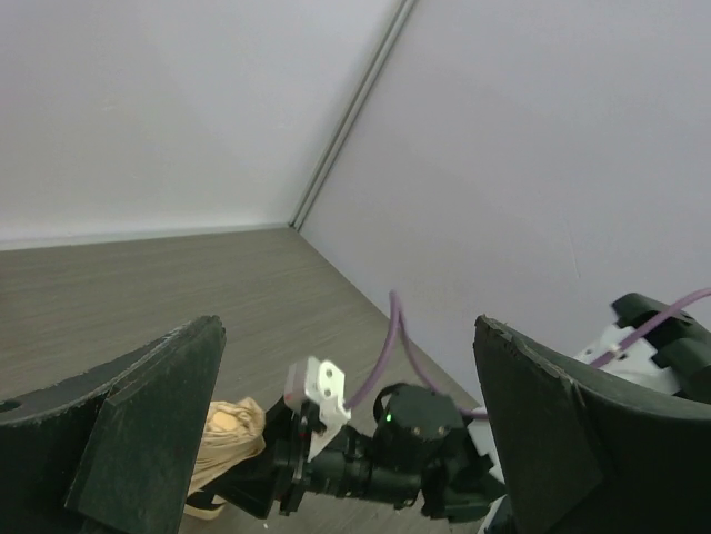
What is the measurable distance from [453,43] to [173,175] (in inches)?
23.05

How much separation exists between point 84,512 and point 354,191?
0.98 m

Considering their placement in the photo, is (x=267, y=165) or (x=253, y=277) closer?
(x=253, y=277)

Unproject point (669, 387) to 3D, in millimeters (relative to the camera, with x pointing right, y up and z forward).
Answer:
(248, -94, 342)

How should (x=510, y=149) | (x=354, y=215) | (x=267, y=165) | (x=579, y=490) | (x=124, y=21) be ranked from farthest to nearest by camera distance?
(x=354, y=215), (x=267, y=165), (x=510, y=149), (x=124, y=21), (x=579, y=490)

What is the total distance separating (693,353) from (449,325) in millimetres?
587

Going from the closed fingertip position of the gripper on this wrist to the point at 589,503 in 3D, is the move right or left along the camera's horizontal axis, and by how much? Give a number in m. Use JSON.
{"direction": "right", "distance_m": 0.045}

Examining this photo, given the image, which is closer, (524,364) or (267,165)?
(524,364)

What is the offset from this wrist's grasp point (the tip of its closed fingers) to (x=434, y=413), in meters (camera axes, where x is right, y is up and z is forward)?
(0.068, -0.101, 0.212)

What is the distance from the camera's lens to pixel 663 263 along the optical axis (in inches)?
27.43

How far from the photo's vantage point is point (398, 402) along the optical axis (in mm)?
360

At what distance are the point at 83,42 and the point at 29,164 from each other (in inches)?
7.15

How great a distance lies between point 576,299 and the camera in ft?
2.56

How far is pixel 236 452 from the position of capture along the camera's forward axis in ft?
1.19

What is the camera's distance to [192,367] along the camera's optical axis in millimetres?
122

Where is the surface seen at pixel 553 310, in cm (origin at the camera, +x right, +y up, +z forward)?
(36.5, -7.7, 80.4)

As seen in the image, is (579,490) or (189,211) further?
(189,211)

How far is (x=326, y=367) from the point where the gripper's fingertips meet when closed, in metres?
0.20

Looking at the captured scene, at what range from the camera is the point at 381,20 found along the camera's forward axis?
0.87 meters

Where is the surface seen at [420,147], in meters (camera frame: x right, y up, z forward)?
(0.134, 0.255, 0.914)

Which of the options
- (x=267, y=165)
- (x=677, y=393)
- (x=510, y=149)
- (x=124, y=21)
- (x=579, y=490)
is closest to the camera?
(x=579, y=490)

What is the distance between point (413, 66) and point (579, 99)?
1.096 feet

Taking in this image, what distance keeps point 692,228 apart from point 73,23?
907mm

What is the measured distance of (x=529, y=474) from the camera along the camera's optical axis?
10.2 cm

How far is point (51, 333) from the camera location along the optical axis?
0.53 meters

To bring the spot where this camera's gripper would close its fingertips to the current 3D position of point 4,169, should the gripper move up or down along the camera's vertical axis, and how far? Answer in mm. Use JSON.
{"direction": "up", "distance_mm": 151}

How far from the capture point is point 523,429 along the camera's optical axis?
106mm
